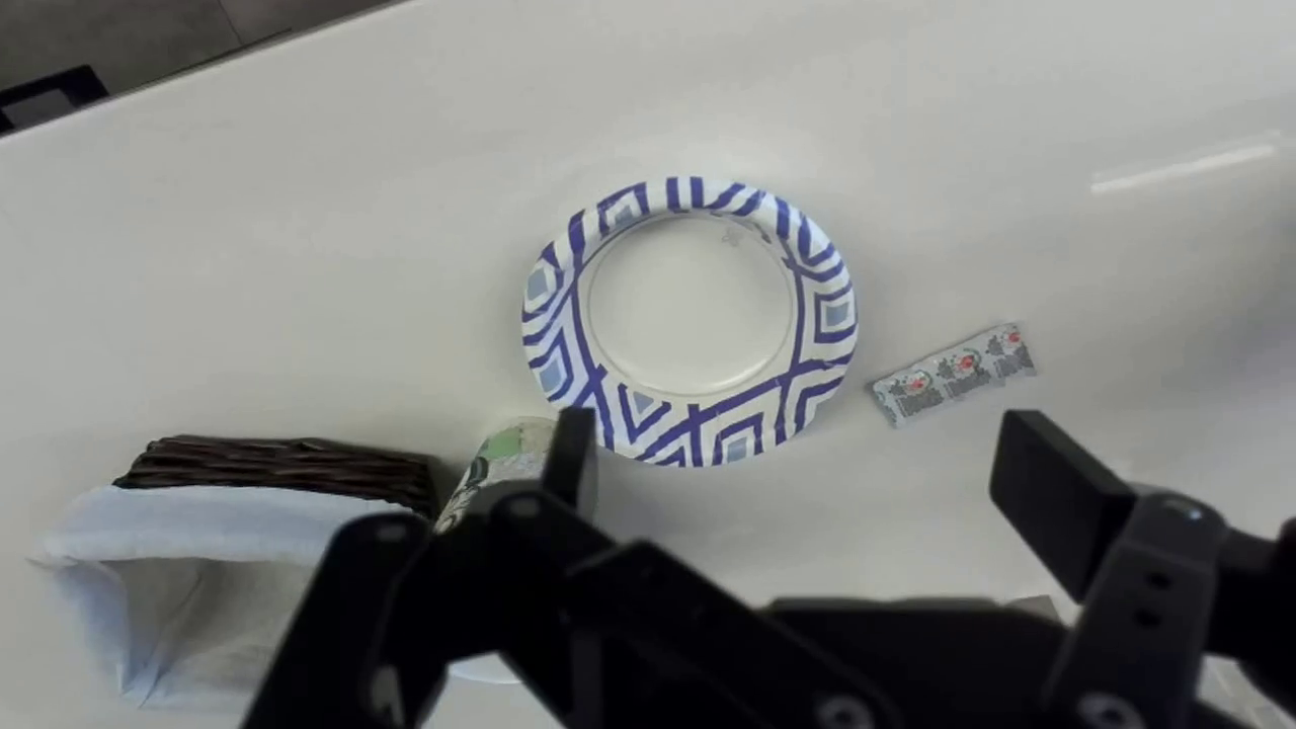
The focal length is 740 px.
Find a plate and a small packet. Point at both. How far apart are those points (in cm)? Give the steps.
Plate: pixel (691, 303), depth ~ 35.7 cm
Small packet: pixel (954, 372), depth ~ 37.0 cm
Difference across the image ~ 13.6 cm
Depth difference = 37.0 - 35.7 = 1.3 cm
Distance = sqrt(difference across the image**2 + depth difference**2) = sqrt(13.6**2 + 1.3**2) = 13.7 cm
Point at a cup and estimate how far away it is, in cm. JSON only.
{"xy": [512, 446], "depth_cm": 37.9}
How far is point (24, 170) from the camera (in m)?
0.341
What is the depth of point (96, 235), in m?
0.357
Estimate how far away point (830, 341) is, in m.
0.330
